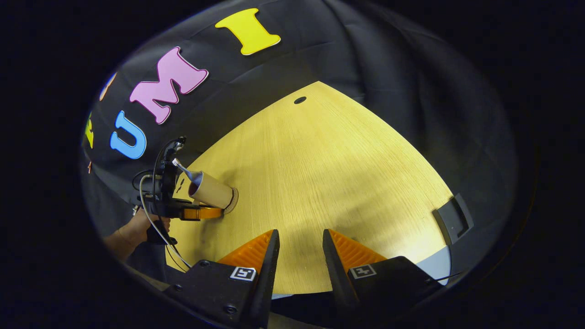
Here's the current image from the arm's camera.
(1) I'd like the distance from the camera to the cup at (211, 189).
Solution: 0.313 meters
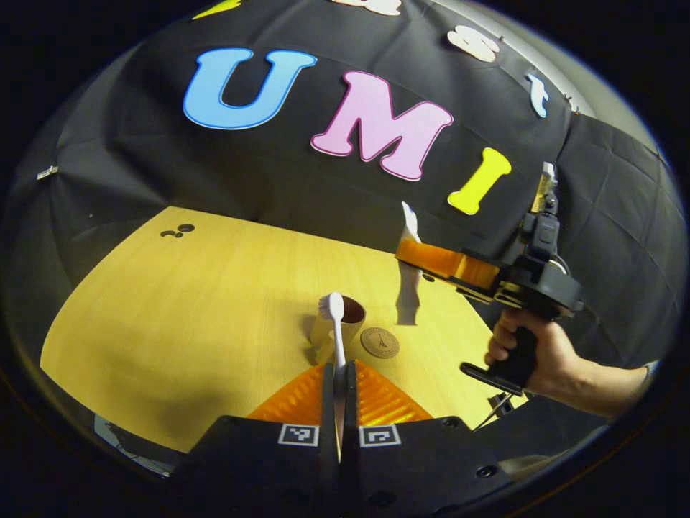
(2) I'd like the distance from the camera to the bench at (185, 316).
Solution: 0.329 meters
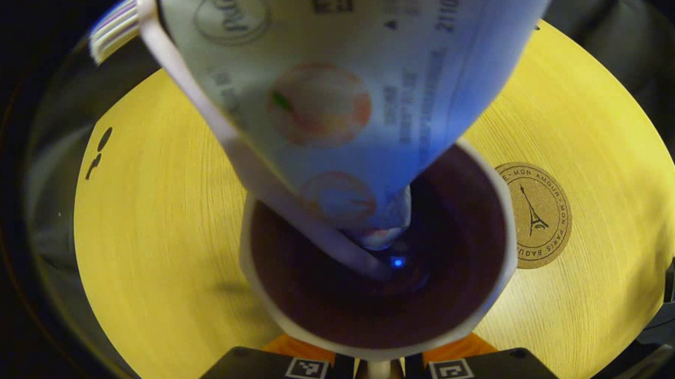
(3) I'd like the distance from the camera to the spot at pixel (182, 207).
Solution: 0.181 meters
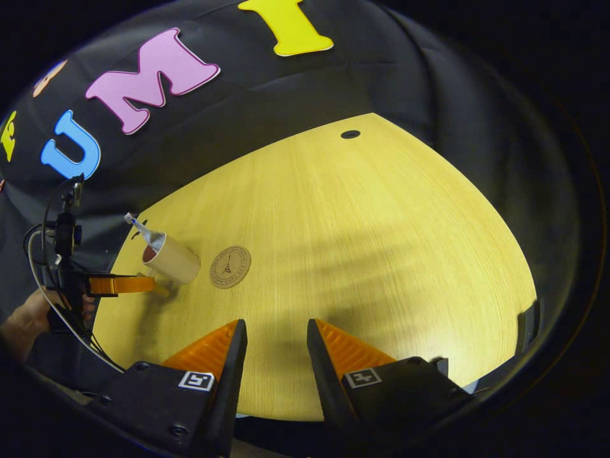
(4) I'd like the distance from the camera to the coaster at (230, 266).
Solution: 0.333 meters
